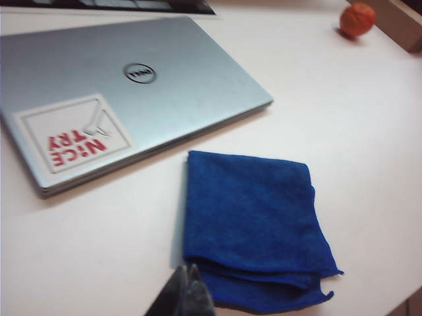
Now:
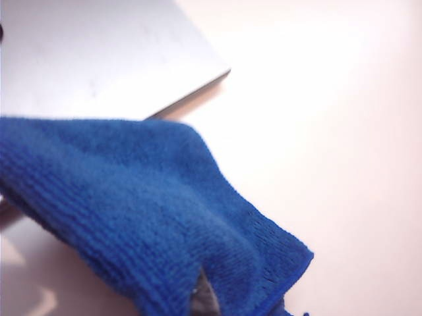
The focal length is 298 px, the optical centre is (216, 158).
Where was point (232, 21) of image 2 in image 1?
[272, 78]
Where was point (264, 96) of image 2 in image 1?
[294, 119]
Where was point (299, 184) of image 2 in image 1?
[320, 170]
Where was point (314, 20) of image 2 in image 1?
[328, 80]
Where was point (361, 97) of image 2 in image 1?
[365, 127]
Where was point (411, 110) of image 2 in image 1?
[405, 138]
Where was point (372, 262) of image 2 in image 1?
[376, 223]
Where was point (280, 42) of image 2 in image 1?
[304, 91]
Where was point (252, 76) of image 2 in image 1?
[286, 108]
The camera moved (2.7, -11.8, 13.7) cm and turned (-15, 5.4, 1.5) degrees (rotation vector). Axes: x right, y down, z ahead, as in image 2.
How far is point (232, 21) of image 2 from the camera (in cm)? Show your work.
Match in image 1: (272, 78)
Lens distortion: small
With the camera's turn undone = (272, 78) rotated by (15, -5.4, -1.5) degrees = (245, -14)
Parallax in y = -14 − 21 = -35 px
Pixels from centre = -14 − 158 = -172 px
Depth = (focal length × move down − pixels from centre × move ahead) ÷ parallax = (298 × (-11.8) − (-172) × 13.7) ÷ (-35) = (-3516.4 − (-2356.4)) ÷ (-35) = -1160 ÷ (-35) = 33.1 cm
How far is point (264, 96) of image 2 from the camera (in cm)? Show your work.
Match in image 1: (294, 119)
Lens distortion: small
With the camera's turn undone = (294, 119) rotated by (15, -5.4, -1.5) degrees = (267, 35)
Parallax in y = 35 − 96 = -61 px
Pixels from centre = 35 − 158 = -123 px
Depth = (focal length × move down − pixels from centre × move ahead) ÷ parallax = (298 × (-11.8) − (-123) × 13.7) ÷ (-61) = (-3516.4 − (-1685.1)) ÷ (-61) = -1831.3 ÷ (-61) = 30.0 cm
